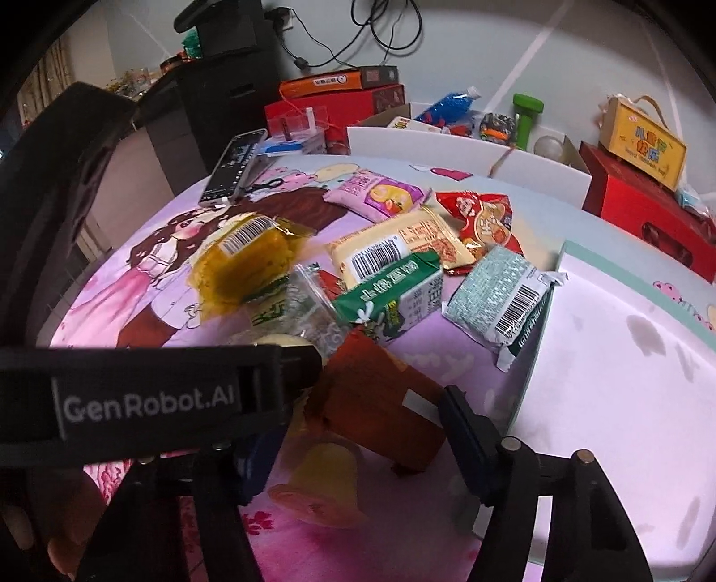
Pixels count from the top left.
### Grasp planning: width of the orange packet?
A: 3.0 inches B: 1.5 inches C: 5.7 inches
B: 1.5 inches

